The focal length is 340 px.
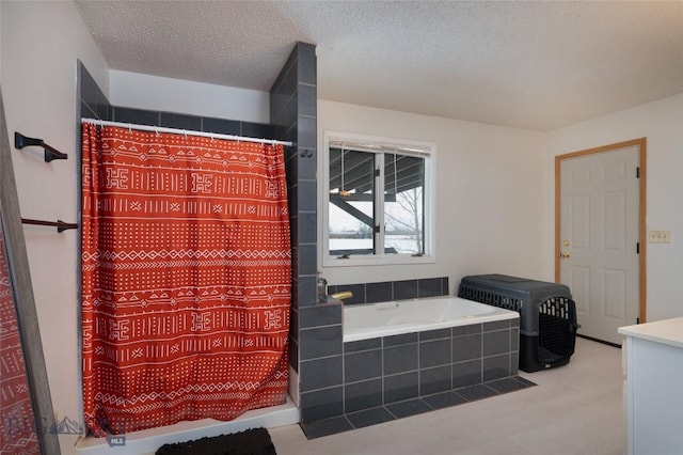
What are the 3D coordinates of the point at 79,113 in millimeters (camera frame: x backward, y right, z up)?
(-1729, -1334, 579)

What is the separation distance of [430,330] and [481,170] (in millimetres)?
2014

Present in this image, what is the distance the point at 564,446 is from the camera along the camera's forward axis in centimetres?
180

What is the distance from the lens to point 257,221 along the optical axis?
210cm

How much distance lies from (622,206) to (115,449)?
14.1 ft

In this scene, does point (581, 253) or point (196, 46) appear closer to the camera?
point (196, 46)

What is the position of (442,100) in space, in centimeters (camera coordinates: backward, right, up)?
(-298, 89, 111)

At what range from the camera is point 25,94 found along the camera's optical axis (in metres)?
1.21

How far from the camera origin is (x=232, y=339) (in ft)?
6.67

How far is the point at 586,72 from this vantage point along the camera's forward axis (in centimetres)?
244

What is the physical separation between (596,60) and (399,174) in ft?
5.43

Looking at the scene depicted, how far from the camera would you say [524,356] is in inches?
108

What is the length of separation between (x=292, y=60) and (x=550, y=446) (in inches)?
105

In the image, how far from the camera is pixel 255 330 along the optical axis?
81.0 inches

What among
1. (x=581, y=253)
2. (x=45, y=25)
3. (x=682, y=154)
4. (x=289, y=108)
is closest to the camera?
(x=45, y=25)

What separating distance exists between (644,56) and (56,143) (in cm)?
338

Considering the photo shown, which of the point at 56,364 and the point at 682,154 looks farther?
the point at 682,154

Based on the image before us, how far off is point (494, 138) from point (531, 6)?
6.80ft

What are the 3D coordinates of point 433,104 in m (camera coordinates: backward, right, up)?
(-3.05, 0.83, 1.11)

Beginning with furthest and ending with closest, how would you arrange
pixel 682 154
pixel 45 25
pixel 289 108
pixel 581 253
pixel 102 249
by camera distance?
pixel 581 253, pixel 682 154, pixel 289 108, pixel 102 249, pixel 45 25

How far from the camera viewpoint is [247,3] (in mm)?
1703

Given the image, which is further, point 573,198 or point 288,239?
point 573,198

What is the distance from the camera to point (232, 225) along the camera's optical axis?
204 centimetres
